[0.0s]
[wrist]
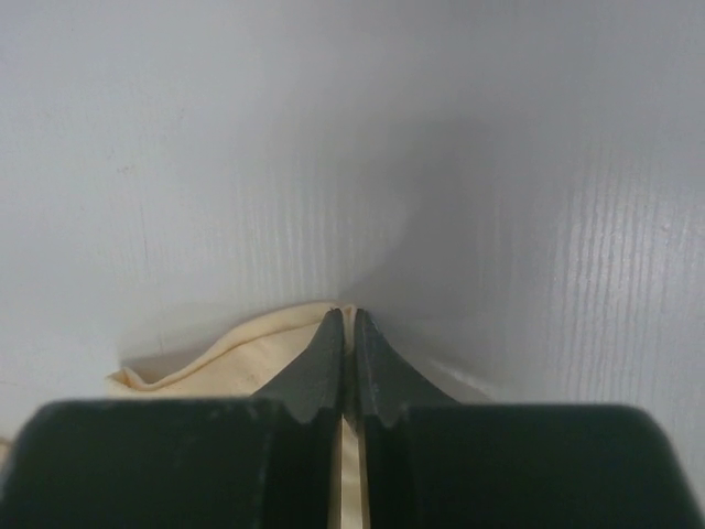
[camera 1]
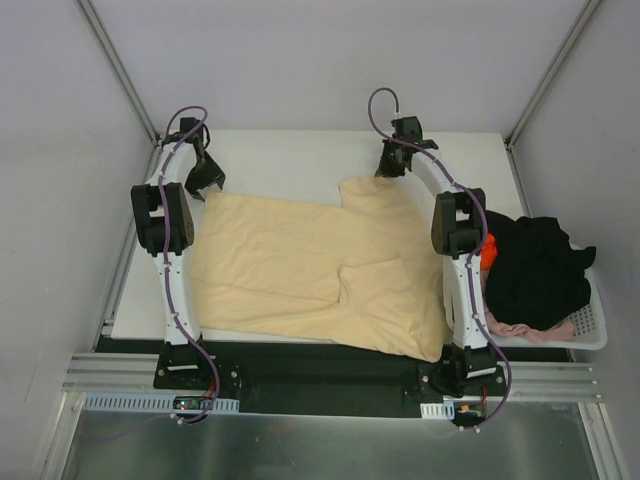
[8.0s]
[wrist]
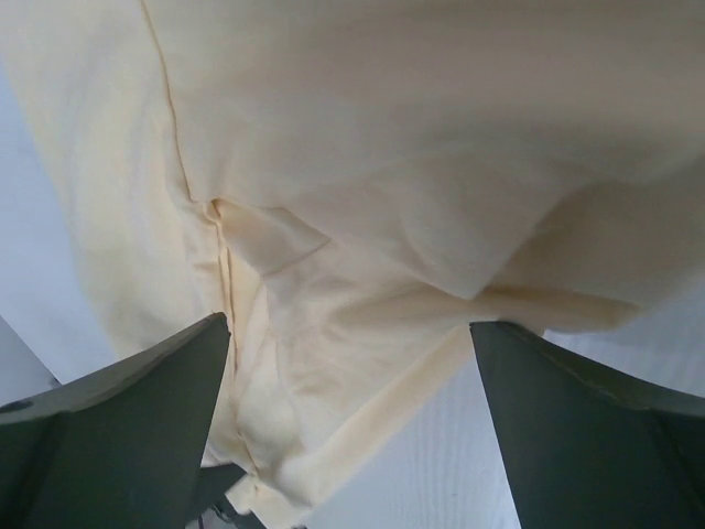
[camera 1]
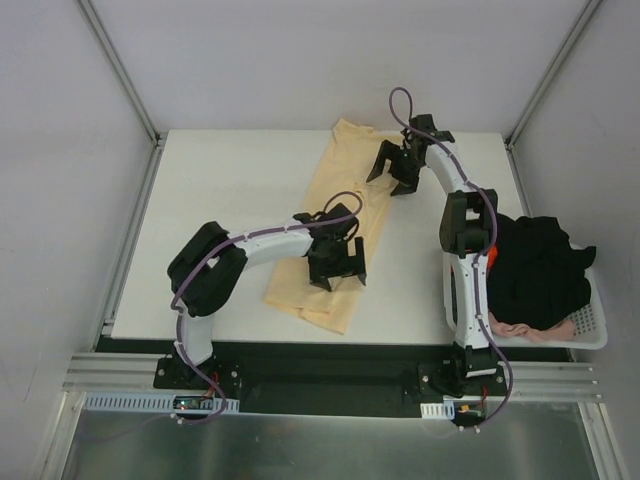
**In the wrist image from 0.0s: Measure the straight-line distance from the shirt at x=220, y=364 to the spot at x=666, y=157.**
~16.4 cm

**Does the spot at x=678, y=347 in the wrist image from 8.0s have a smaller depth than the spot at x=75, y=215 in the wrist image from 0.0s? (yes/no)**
Yes

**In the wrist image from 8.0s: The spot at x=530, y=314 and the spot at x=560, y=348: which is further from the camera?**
The spot at x=530, y=314

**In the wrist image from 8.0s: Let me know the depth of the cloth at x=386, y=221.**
~13.9 cm

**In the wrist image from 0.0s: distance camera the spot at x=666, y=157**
~11.2 cm

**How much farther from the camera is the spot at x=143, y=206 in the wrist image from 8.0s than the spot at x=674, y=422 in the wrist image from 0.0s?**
7.7 cm

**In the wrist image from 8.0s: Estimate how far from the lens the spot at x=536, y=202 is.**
~11.4 cm

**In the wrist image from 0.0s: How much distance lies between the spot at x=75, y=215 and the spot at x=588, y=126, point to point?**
~20.1 cm

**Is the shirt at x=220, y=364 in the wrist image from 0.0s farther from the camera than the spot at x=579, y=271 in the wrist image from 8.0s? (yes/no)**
Yes

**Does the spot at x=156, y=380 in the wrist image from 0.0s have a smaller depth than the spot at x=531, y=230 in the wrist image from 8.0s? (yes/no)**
No

